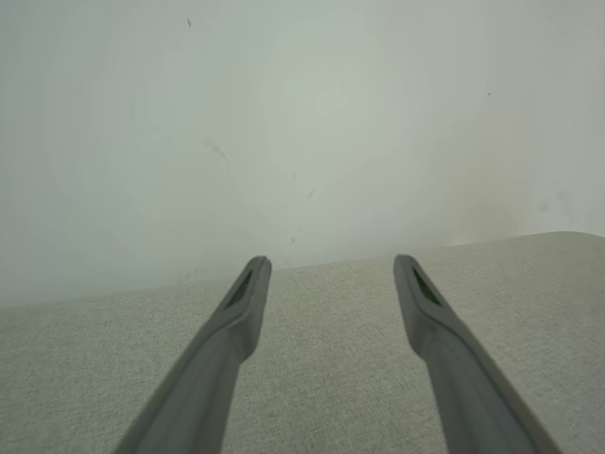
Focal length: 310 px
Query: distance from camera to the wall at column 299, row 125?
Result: Depth: 526 millimeters.
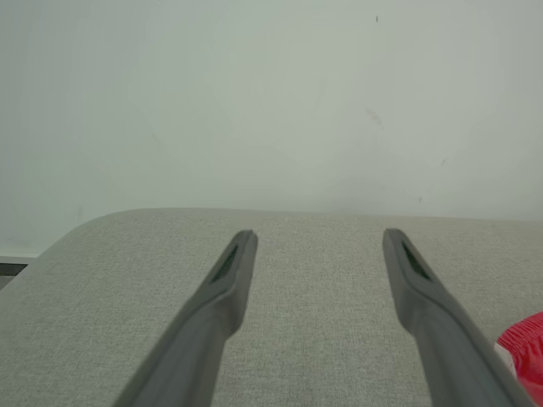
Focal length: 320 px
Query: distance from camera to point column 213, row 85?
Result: Depth: 608 millimeters.
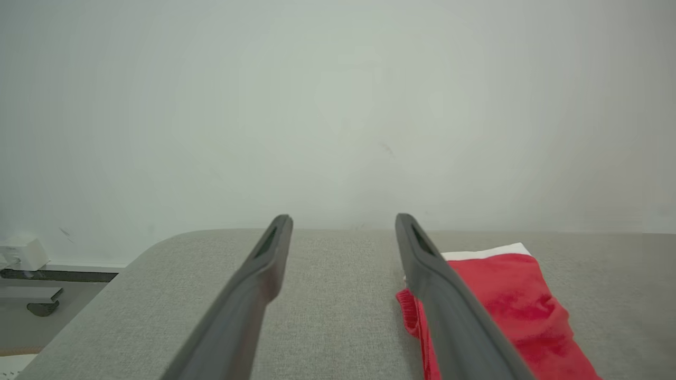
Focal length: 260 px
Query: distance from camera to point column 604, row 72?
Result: Depth: 558 millimeters.
